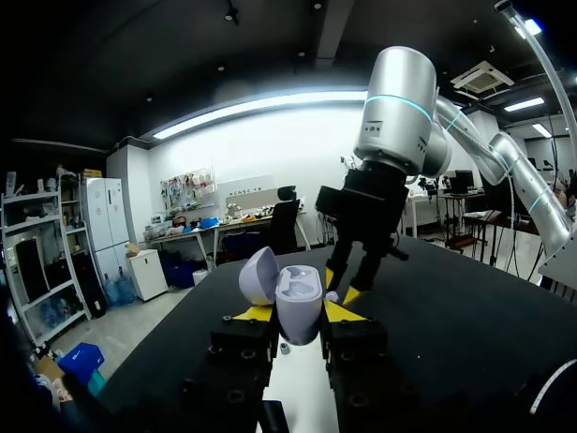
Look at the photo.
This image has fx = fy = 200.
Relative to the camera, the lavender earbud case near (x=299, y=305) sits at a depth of 0.09 metres.
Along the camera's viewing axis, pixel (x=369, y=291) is 0.32 metres out.
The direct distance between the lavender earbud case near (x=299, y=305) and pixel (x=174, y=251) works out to 3.54 metres.
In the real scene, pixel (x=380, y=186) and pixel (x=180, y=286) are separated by 2.94 metres, point to point.
